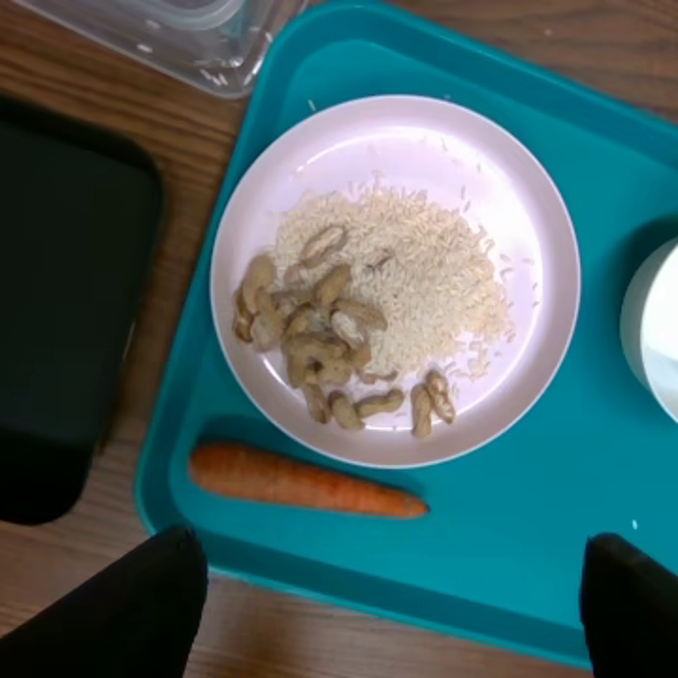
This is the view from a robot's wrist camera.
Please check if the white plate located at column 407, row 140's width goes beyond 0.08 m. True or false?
True.
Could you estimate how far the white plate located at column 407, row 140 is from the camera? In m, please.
0.309 m.
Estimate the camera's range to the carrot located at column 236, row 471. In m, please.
0.306 m.
